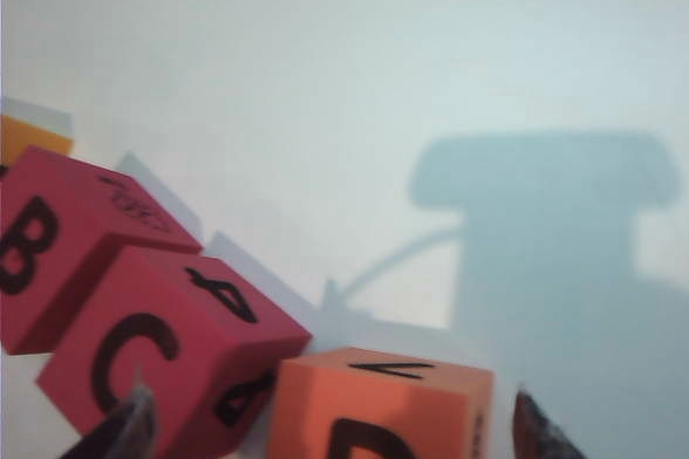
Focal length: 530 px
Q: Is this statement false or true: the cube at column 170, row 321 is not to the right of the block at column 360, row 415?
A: true
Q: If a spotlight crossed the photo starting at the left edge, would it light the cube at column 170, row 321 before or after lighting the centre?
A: before
